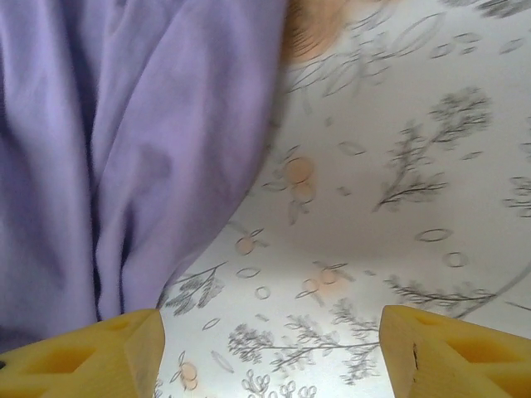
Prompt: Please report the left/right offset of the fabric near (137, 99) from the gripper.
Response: 62 mm left to line up with the fabric near (137, 99).

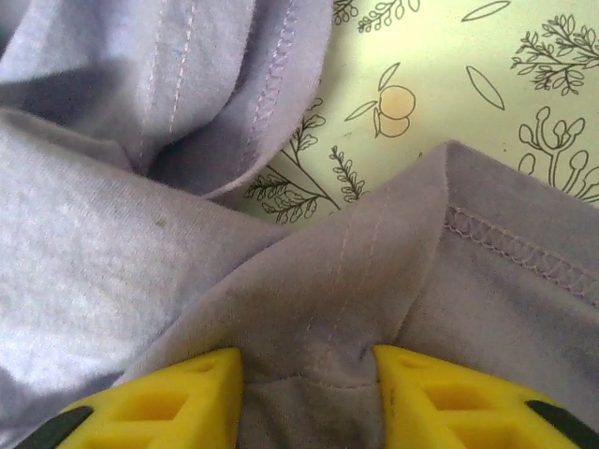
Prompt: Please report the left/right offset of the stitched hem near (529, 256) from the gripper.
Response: 52 mm right to line up with the stitched hem near (529, 256).

